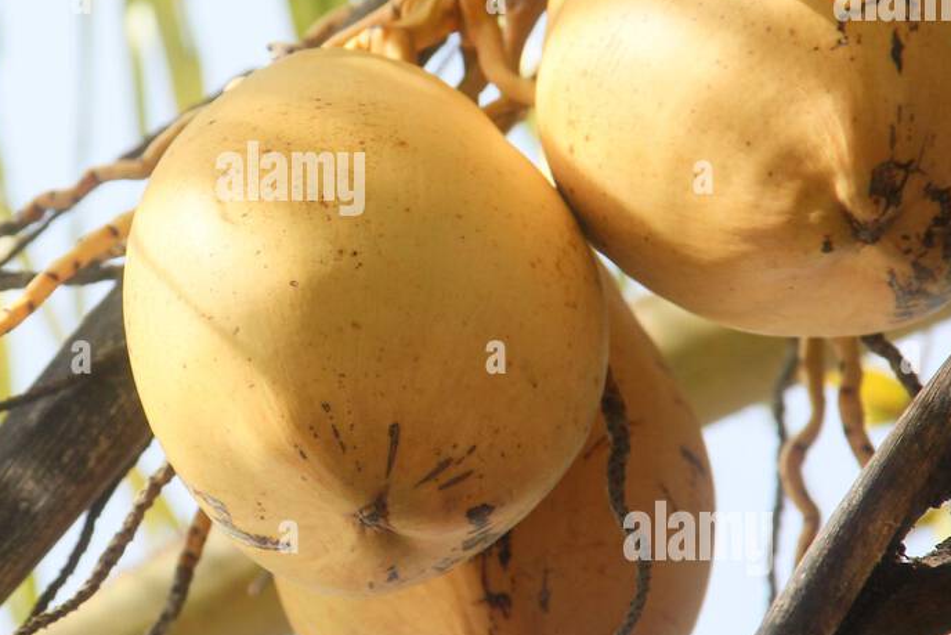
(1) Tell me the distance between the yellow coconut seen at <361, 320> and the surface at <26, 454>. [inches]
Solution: 8.3 inches
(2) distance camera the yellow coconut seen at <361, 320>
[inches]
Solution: 42.0 inches
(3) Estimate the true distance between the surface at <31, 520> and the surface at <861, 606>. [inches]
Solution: 13.4 inches
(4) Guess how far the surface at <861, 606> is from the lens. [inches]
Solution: 42.8 inches
